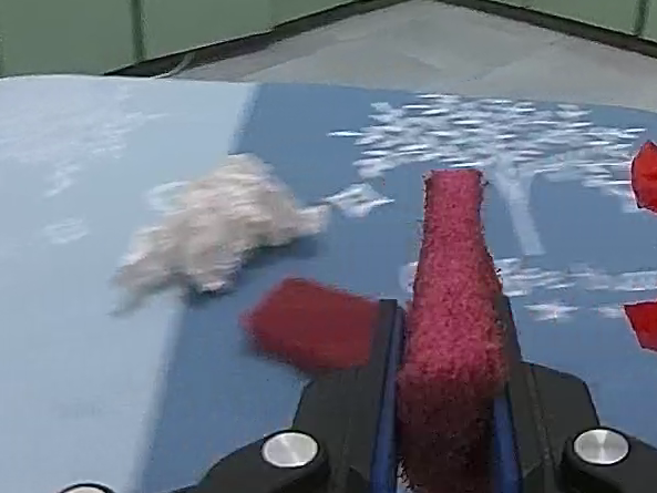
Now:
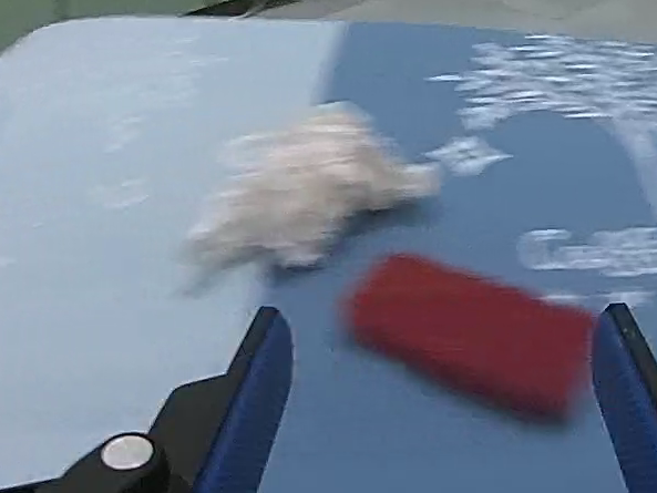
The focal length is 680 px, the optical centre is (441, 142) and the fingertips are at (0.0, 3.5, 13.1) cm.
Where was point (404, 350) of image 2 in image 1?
[295, 357]
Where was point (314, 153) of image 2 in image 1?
[223, 196]
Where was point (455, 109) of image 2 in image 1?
[352, 160]
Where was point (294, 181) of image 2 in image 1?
[207, 220]
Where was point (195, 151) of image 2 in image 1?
[126, 195]
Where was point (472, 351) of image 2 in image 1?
[351, 356]
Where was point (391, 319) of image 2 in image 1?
[285, 333]
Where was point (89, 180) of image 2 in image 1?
[34, 219]
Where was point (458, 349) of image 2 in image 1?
[340, 356]
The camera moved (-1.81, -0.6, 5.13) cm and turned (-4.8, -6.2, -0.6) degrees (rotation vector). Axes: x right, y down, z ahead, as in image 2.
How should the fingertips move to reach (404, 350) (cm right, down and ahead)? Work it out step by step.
In image 1: (295, 357)
Lens distortion: too large to triangulate
Estimated depth ≈ 21.5 cm
Right of the camera ≈ -1.2 cm
Down from the camera ≈ 6.8 cm
Offset = (right, down, depth) − fingertips = (-1.2, 6.8, 21.5) − (0.0, 3.5, 13.1) = (-1.2, 3.3, 8.4) cm
Between the fingers? no
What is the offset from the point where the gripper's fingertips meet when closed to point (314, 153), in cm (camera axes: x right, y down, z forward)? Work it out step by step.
In image 1: (223, 196)
Lens distortion: too large to triangulate
Estimated depth ≈ 26.4 cm
Right of the camera = (x − centre x) × depth / focal length = (314 − 441) × 26.4 / 680 = -4.9 cm
Down from the camera = (y − centre y) × depth / focal length = (153 − 142) × 26.4 / 680 = 0.4 cm
Offset = (right, down, depth) − fingertips = (-4.9, 0.4, 26.4) − (0.0, 3.5, 13.1) = (-4.9, -3.1, 13.3) cm
Between the fingers? no
